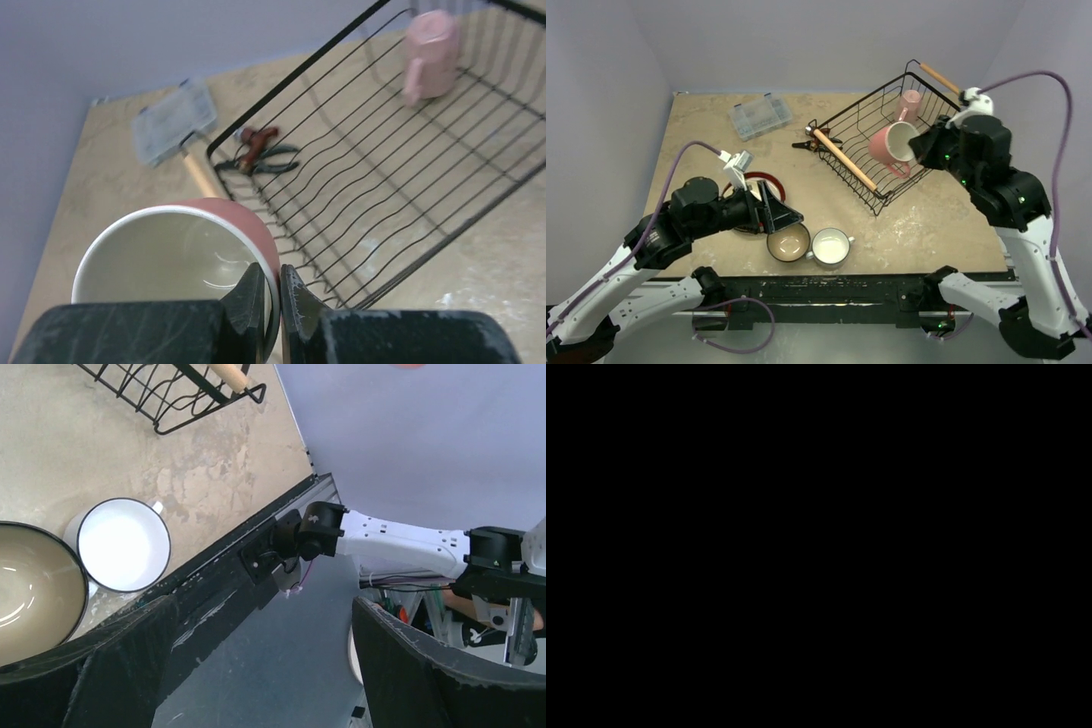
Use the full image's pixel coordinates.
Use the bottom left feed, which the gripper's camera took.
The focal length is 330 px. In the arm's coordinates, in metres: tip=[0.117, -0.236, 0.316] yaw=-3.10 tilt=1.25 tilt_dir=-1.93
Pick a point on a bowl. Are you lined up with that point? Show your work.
Bowl: at (6, 591)
Spot straight below the gripper: (61, 611)
Offset right in the picture ≈ -0.036 m
Offset up in the picture ≈ 0.019 m
Picture right, in the arm's axes = (cos(yaw), sin(yaw)) = (cos(-3.10), sin(-3.10)) = (-0.999, -0.042)
Picture up, in the arm's axes = (-sin(yaw), cos(yaw)) = (0.042, -0.999)
Move = offset right × picture right + offset up × picture up = -0.036 × (-0.999, -0.042) + 0.019 × (0.042, -0.999) = (0.037, -0.017) m
Target = tip + move = (0.117, -0.236) + (0.037, -0.017) = (0.154, -0.253) m
Length of the move = √(0.037² + (-0.017)²) = 0.041 m
Lined up (within 0.02 m)? 0.041 ≥ 0.02, so no
